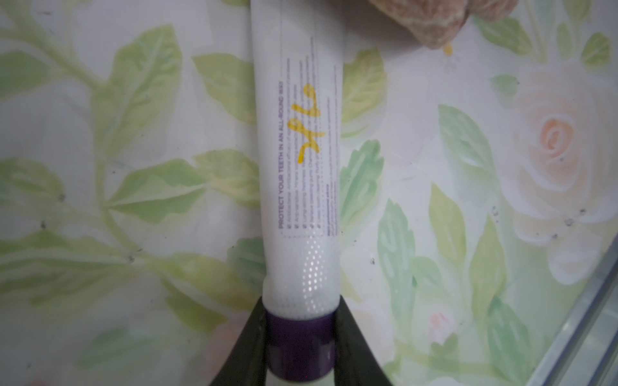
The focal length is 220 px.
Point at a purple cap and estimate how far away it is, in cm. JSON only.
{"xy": [301, 341], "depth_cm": 7.5}
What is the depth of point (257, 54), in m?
0.098
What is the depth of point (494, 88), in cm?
13.3
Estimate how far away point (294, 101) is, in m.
0.096
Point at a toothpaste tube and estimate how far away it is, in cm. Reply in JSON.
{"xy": [297, 28], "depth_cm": 10.1}
